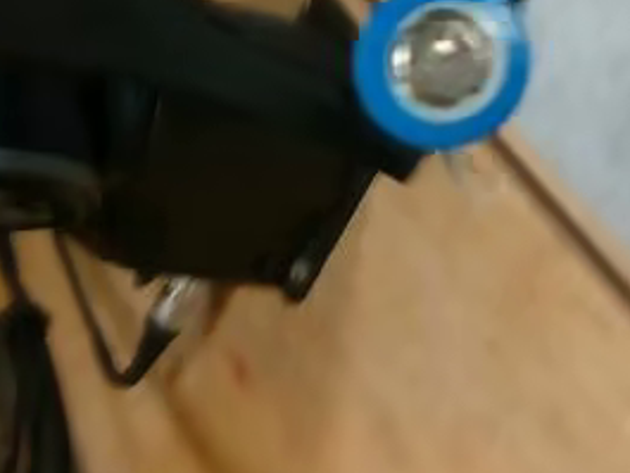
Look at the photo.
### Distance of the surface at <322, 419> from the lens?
49.9 cm.

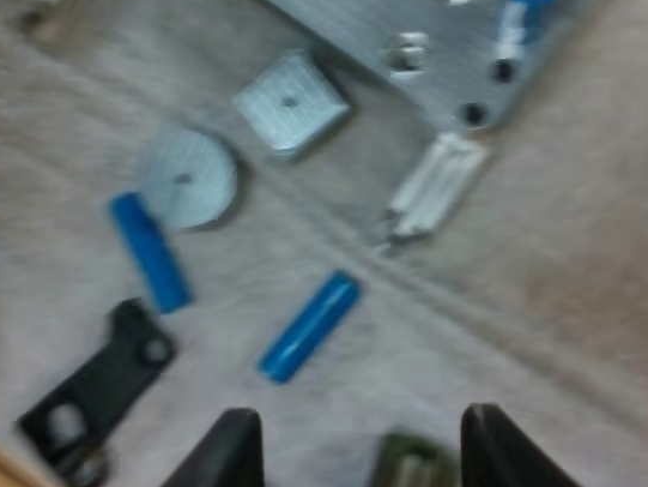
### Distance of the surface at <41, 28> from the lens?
39.2 cm.

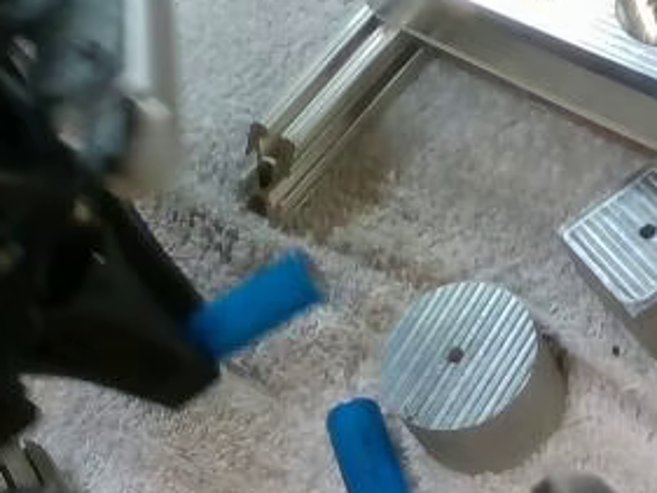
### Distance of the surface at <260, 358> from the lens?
48.7 cm.

